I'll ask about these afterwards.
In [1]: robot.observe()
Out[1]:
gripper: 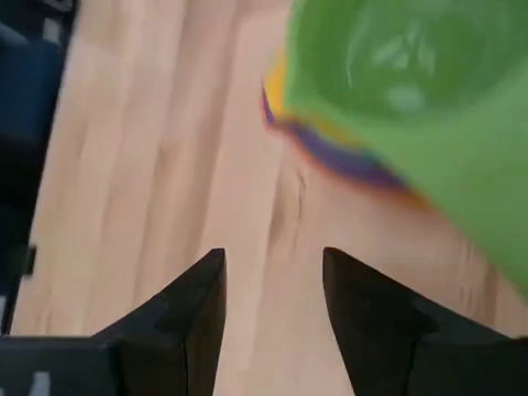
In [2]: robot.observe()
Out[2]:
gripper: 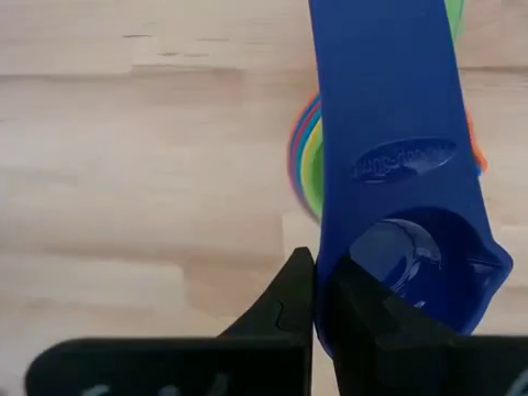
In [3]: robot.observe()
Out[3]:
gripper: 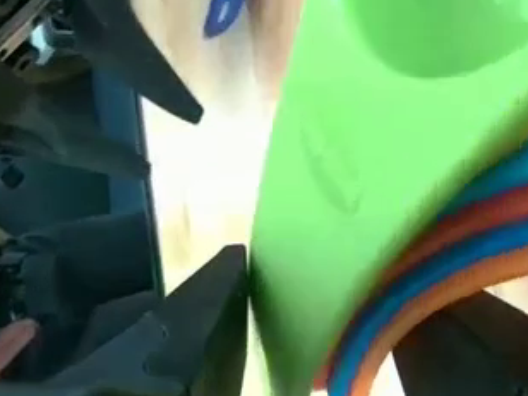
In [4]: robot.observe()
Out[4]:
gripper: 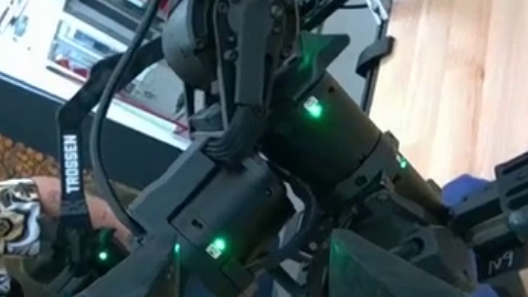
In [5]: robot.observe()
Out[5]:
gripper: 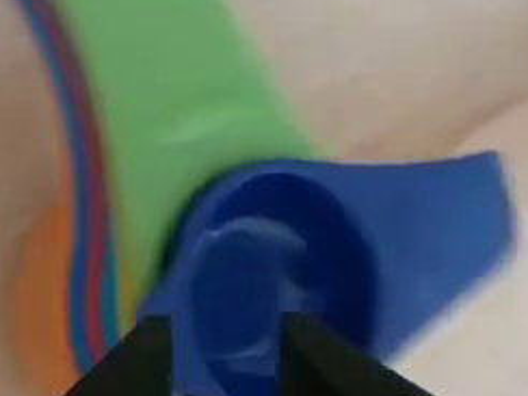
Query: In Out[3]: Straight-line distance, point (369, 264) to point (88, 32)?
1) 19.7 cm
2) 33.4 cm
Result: 1)
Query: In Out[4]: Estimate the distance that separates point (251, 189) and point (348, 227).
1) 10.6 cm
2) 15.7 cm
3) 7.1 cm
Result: 3)
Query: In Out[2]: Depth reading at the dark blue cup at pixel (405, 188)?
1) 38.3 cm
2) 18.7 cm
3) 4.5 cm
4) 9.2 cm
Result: 4)
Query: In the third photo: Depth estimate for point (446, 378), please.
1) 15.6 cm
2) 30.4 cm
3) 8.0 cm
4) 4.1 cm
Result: 3)
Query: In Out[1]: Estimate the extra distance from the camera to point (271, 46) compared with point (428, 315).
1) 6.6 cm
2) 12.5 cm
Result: 2)
